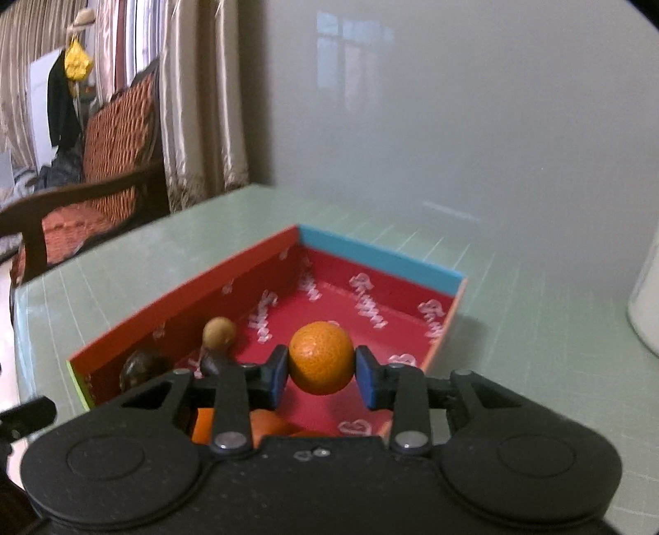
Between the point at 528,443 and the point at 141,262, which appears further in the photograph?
the point at 141,262

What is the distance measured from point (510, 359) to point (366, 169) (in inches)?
15.60

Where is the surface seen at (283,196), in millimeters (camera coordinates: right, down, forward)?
(-75, -160, 555)

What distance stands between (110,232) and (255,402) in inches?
32.79

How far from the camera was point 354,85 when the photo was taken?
1.451 ft

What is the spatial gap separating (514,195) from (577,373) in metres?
0.263

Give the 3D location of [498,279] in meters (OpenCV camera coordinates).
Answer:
(0.207, -0.002, 0.318)

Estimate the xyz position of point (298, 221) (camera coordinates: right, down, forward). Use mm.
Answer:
(-37, -89, 448)

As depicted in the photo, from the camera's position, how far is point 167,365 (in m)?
0.179

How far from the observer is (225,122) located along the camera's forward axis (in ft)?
1.899

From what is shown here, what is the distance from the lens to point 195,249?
0.380m

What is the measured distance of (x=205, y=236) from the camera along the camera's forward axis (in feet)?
1.352

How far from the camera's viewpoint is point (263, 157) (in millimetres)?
663

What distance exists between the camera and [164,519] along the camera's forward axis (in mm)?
33

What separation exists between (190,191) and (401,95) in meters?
0.490

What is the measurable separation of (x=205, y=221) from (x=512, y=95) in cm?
49.7

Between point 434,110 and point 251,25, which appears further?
point 251,25

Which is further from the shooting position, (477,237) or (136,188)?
(136,188)

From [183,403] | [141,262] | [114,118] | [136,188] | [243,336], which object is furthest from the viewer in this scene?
[114,118]

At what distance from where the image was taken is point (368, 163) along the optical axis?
49.7cm

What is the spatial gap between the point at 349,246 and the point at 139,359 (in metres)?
0.194

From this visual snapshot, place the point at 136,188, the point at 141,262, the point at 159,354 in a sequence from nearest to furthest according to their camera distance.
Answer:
1. the point at 159,354
2. the point at 141,262
3. the point at 136,188

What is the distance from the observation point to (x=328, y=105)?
0.494 metres
